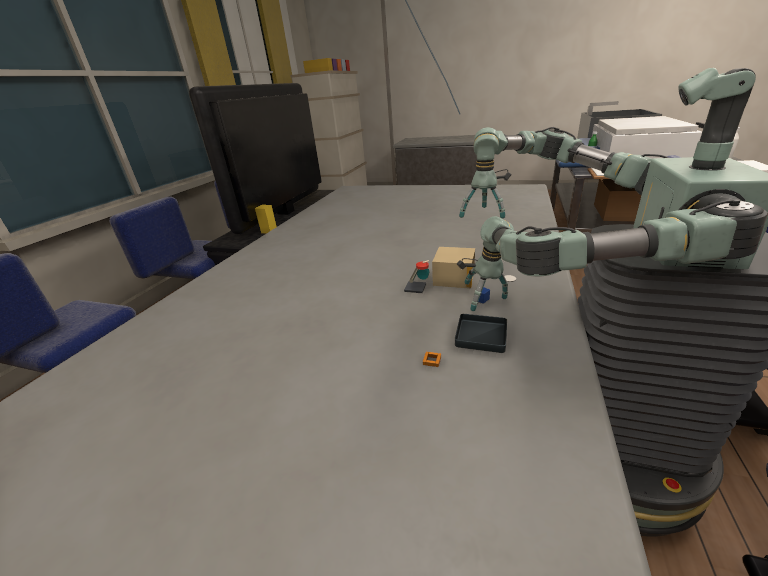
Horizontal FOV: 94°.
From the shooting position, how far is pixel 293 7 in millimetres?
4565

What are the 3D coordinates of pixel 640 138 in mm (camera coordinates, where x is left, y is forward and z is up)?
(-1860, 2599, 1084)

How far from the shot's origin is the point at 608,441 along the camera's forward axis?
0.732 m

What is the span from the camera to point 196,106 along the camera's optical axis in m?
2.031

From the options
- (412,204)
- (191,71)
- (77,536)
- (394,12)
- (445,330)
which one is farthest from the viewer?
(394,12)

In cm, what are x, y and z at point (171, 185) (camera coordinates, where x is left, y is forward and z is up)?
(179.8, 303.3, 86.7)

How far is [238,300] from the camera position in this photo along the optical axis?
1.379 m

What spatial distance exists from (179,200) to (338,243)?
86.06 inches

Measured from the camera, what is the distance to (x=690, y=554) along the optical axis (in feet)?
3.835

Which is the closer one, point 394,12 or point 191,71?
point 191,71

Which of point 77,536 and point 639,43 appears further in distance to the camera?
point 639,43

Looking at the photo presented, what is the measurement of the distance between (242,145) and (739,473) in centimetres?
291.7

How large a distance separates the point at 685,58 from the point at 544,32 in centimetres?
152.6

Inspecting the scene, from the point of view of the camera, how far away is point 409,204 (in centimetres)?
230.6

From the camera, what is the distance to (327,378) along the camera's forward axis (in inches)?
37.85

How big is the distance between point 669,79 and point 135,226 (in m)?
5.442

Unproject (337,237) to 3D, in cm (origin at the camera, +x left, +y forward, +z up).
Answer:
(24.5, 188.9, 26.6)

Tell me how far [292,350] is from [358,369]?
0.756ft

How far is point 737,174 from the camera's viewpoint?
797 millimetres

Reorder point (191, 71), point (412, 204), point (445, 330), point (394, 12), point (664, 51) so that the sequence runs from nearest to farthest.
point (445, 330), point (412, 204), point (191, 71), point (664, 51), point (394, 12)

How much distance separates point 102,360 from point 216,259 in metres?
1.376

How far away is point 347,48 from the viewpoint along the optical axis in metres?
4.888
